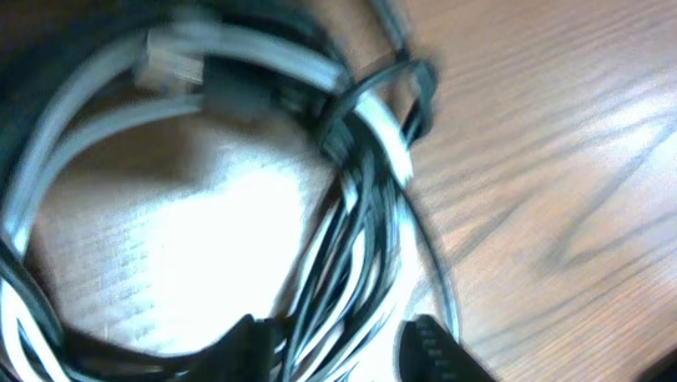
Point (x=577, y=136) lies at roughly 182 mm from the camera.
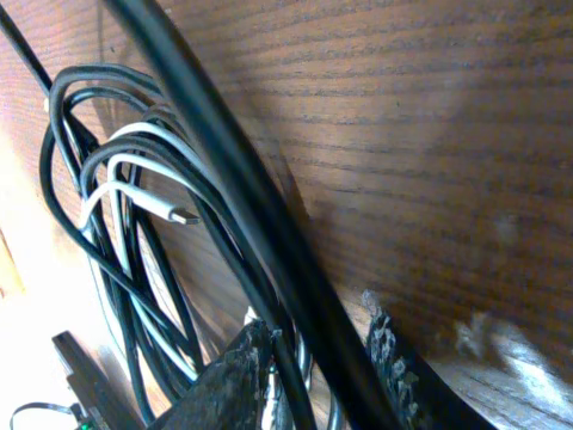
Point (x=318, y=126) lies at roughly 88 mm from the camera.
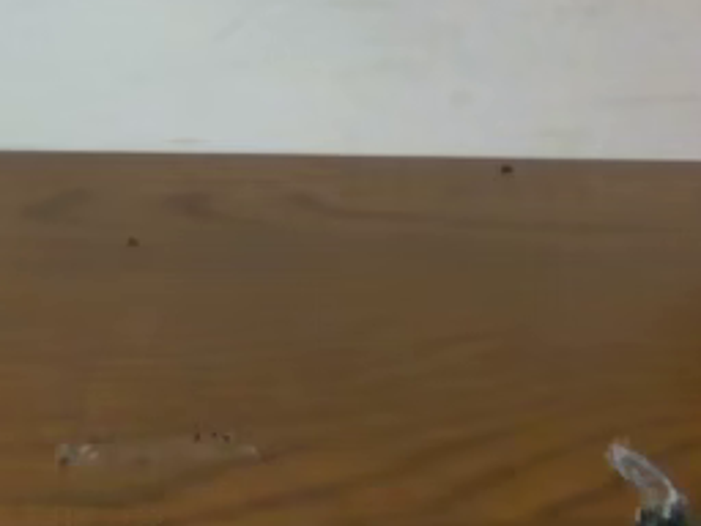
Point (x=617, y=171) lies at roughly 707 mm from the camera.
